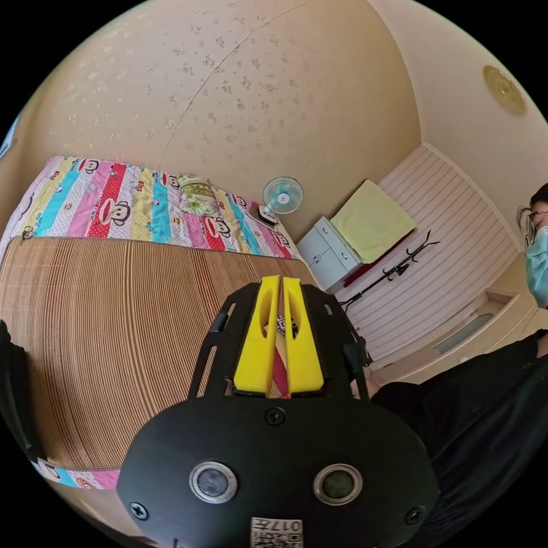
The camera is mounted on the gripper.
Does point (250, 236) sit beyond the 0.6 meters mark from the camera? Answer yes or no.
Answer:
yes
How far is point (385, 158) to point (152, 166), in meters?
Answer:
About 2.98 meters, straight-line.
Could you tell me how far apart point (361, 249) and point (307, 205) really are, in meters?
Answer:
Approximately 0.99 meters.
